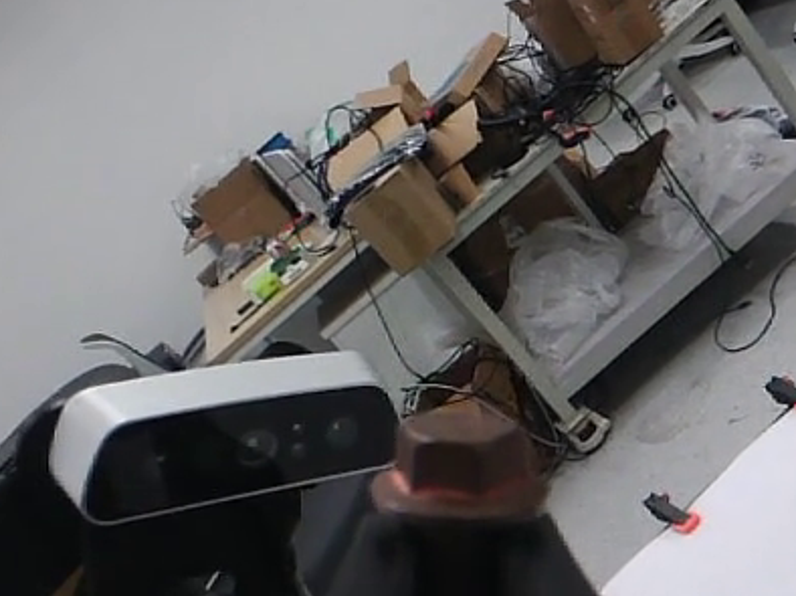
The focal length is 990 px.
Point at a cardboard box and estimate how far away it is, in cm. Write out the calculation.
Location: (405, 217)
Opposite edges: (379, 184), (435, 250)
Size in pixels = √((435 - 379)² + (250 - 184)²) = 87 px
Real size ≈ 21.5 cm
Distance = focal length × real size / size in pixels = 990 × 21.5 / 87 = 244.7 cm
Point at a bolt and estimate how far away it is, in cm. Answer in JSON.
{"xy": [463, 463], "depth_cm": 10.6}
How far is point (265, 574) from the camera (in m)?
0.209
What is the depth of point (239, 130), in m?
4.580
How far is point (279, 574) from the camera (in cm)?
21.0
